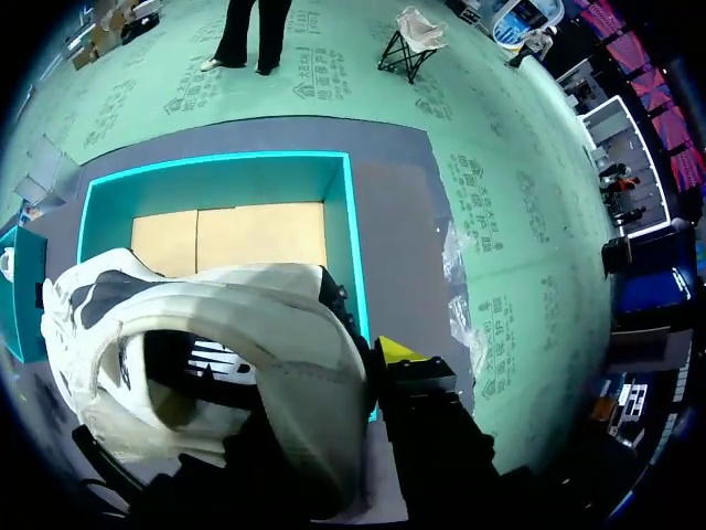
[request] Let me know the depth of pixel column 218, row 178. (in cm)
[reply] 24.1 cm
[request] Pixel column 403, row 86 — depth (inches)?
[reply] 61.9 in
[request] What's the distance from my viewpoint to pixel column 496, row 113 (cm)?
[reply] 197.9 cm
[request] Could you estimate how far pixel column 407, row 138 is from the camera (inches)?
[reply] 56.9 in
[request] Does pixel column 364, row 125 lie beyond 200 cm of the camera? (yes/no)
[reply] no
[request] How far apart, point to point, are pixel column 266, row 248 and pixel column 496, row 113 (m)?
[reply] 2.885 m
